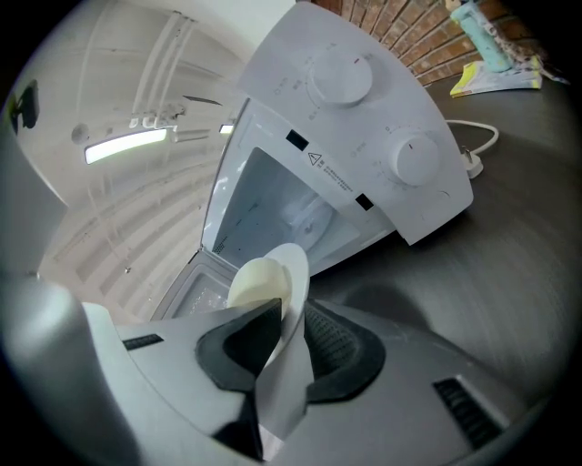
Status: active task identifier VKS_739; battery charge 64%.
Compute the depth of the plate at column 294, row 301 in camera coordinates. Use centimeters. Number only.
11

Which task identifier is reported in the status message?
The identifier is VKS_739.

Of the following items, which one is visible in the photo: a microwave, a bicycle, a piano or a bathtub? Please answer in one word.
Microwave

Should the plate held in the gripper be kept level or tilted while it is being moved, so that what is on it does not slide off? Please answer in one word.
Level

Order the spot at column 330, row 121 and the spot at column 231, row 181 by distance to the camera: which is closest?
spot at column 330, row 121

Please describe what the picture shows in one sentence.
A gripper holds a white plate with a pale, rounded item on it in front of an open white microwave on a dark surface, with a brick wall behind.

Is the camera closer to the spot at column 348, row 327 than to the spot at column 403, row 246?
yep

